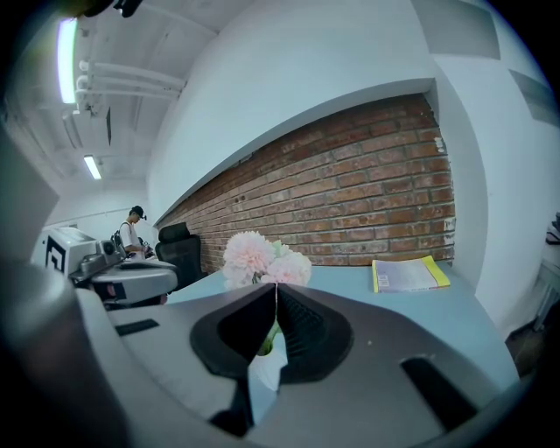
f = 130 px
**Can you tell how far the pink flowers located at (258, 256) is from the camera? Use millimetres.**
144 mm

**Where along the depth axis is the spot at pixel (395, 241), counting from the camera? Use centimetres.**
42.6 cm

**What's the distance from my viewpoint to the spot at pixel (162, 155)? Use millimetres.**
1594 mm

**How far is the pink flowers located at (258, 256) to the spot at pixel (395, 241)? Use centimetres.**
57.1 cm

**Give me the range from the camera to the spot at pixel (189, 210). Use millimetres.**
1428 mm

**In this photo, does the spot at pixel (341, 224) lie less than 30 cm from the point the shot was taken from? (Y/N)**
N

